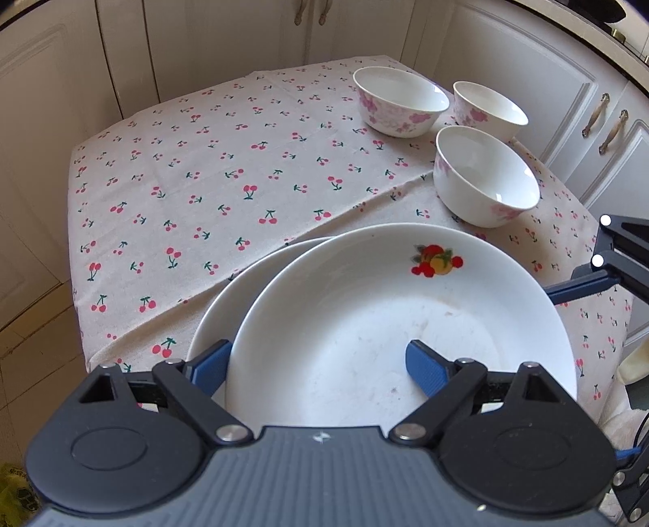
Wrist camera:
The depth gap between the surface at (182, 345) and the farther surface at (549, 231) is 0.089 m.
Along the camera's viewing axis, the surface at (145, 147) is 0.270 m out.
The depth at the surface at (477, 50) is 0.581 m.
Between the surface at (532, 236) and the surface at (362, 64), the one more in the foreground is the surface at (532, 236).
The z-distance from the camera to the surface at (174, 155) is 0.265 m.
